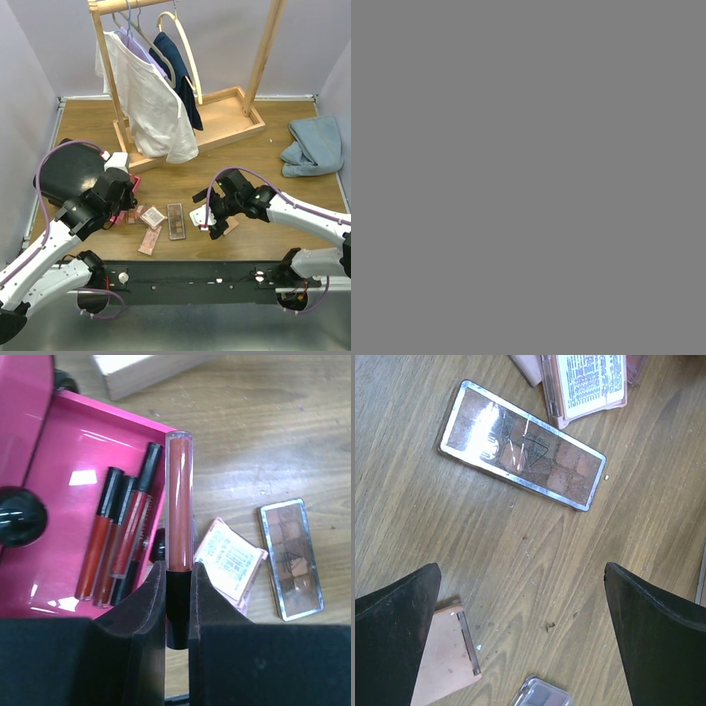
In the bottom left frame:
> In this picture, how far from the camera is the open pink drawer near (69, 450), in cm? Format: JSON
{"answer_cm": 22}
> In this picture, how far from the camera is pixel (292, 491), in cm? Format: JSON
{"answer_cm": 32}
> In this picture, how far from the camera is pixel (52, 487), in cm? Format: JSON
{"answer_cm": 22}
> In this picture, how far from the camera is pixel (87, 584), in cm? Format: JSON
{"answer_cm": 22}
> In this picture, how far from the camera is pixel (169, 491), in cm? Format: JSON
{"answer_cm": 13}
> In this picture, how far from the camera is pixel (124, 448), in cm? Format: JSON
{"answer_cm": 22}
